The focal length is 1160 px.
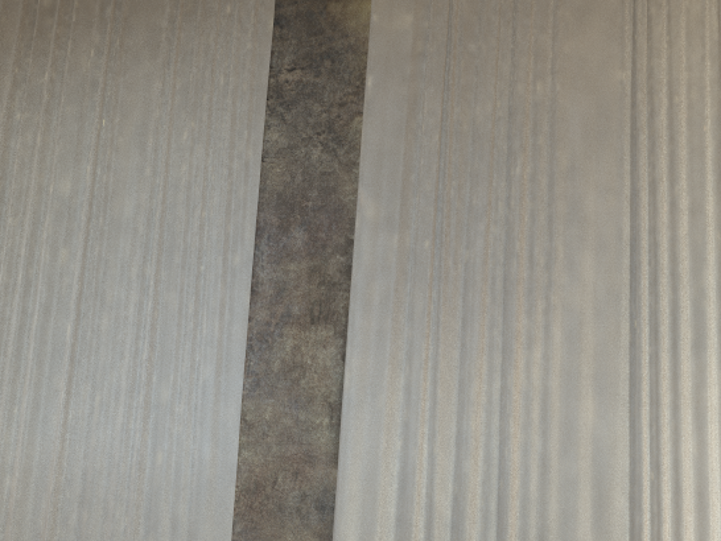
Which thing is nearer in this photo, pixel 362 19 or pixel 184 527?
pixel 184 527

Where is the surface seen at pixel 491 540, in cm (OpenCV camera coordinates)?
(113, 232, 984)

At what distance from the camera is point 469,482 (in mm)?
9952

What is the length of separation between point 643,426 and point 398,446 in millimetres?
2152

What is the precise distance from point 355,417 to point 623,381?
2.40 metres

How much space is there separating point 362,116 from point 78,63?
283cm

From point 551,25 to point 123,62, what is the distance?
4.19 metres

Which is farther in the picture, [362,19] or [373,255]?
[362,19]

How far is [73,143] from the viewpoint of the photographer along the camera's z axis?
11.3 meters

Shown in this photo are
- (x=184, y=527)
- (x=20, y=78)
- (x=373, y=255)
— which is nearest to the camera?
(x=184, y=527)

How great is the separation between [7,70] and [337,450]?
500cm

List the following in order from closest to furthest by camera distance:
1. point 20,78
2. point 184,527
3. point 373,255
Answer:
point 184,527 → point 373,255 → point 20,78

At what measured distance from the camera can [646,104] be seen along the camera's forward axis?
11325 millimetres

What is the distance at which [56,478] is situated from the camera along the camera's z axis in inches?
395

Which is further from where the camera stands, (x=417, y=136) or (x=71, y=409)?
(x=417, y=136)

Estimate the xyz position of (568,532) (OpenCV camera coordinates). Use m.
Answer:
(1.79, 2.25, 9.82)

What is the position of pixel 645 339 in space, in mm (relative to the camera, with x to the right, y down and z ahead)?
(2540, 626, 10403)

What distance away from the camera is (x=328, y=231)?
11.1 m

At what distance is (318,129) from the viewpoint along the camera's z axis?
452 inches

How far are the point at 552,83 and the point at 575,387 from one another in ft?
9.96

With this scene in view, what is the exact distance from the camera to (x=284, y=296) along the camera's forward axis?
10857 mm

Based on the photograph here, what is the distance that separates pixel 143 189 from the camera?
1110 cm

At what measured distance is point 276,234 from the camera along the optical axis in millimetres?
11083
